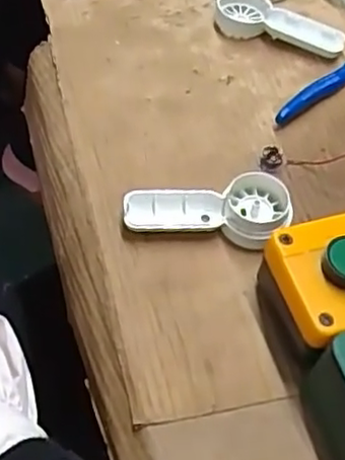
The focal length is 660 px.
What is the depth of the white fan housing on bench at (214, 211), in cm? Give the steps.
Edge pixels: (123, 226), (291, 200)
Real span ~ 11.4 cm
Apparent span = sqrt((291 - 123)**2 + (226 - 200)**2) = 170 px
Distance = focal length * real span / apparent span = 660 * 11.4 / 170 = 44.3 cm
